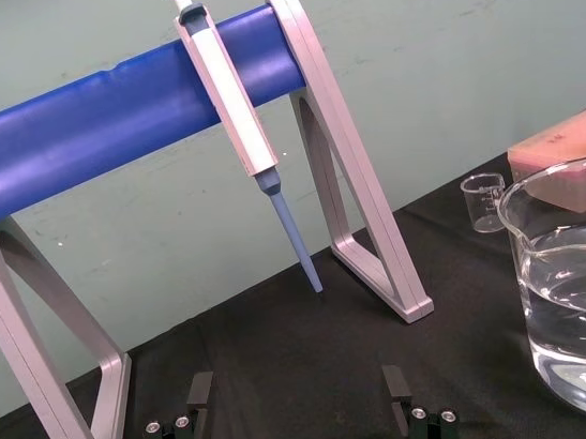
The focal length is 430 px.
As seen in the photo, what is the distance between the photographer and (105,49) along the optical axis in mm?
559

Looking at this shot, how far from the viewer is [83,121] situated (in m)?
0.257

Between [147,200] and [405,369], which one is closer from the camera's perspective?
[405,369]

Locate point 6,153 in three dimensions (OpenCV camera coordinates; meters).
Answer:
(-0.173, -0.040, 0.251)

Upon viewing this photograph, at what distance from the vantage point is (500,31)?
2.513 ft

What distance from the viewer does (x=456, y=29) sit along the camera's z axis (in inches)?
28.81

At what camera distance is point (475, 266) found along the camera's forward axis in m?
0.341

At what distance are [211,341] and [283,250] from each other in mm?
382

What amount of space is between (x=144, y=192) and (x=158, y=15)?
0.247m

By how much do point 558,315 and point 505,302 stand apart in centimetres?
10.2

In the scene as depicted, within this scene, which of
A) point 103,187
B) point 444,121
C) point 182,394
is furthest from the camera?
point 444,121

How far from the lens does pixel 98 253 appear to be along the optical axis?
641 mm

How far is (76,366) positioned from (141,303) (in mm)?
154

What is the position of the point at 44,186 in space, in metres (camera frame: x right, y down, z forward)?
(-0.154, -0.020, 0.258)

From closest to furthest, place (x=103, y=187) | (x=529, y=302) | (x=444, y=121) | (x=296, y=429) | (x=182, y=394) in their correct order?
(x=529, y=302)
(x=296, y=429)
(x=182, y=394)
(x=103, y=187)
(x=444, y=121)

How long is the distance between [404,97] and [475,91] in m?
0.156

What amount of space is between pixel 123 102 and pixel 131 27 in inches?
14.48

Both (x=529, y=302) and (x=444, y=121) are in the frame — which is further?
(x=444, y=121)

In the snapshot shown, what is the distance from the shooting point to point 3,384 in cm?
66.7

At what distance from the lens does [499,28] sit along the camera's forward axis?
0.763 m

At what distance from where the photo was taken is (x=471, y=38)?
29.49 inches

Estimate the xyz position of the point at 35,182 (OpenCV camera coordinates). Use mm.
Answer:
(-158, -23, 256)

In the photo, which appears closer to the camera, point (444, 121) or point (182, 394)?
point (182, 394)
